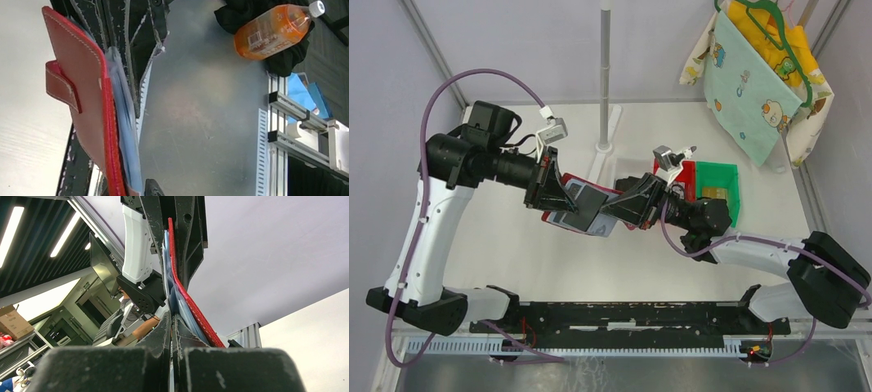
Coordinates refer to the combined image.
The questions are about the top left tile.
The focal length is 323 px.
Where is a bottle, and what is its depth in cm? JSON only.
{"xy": [272, 30], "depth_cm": 72.5}
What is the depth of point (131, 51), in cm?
19.8
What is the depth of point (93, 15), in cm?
16.4
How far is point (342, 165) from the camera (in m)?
0.929
